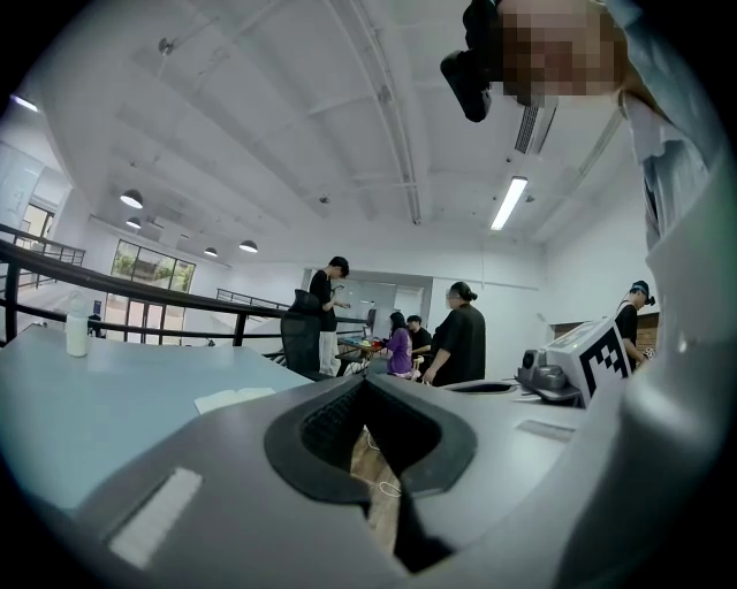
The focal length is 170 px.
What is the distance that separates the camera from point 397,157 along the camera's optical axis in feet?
7.318

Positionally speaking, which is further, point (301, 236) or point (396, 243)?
point (301, 236)

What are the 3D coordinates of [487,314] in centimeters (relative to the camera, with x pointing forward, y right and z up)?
(321.2, 263.0, -51.3)

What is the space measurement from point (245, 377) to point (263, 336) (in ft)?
2.604

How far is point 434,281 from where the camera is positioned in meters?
3.696

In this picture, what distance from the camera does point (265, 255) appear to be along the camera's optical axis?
5.490 m

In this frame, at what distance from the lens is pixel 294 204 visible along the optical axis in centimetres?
413.3

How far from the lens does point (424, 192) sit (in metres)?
2.885

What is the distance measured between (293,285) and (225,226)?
3.457m

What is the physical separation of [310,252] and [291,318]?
4082 mm

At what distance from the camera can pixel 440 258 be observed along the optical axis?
146.01 inches

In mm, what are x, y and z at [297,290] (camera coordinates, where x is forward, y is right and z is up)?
(1257, -489, 0)

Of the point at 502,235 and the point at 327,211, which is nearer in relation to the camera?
the point at 502,235

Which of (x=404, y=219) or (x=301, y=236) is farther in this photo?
(x=301, y=236)

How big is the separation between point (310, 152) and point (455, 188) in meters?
2.704

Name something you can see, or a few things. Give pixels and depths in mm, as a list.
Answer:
- notebook (234,398): 433 mm

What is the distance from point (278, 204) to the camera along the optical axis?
4.195 metres

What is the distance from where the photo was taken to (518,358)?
110.86 inches
